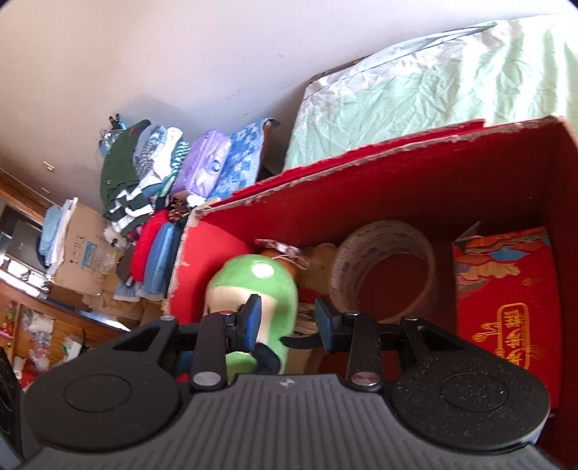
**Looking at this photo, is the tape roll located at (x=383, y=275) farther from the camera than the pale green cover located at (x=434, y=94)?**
No

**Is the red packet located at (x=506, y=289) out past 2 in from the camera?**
Yes

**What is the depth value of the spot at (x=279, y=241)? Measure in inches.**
10.5 in

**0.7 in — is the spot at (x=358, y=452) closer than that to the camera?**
No

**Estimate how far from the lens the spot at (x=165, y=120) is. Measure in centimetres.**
70.5 cm

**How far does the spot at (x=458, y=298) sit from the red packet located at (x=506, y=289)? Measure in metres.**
0.037 m

